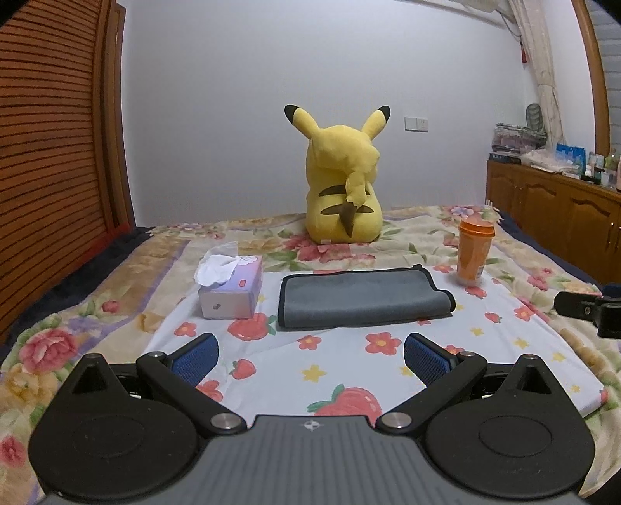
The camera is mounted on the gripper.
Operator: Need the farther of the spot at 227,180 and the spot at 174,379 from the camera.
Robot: spot at 227,180
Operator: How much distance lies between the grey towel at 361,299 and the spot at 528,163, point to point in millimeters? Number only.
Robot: 1646
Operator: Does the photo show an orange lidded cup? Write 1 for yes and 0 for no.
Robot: 1
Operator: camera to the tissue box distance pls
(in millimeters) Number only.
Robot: 457
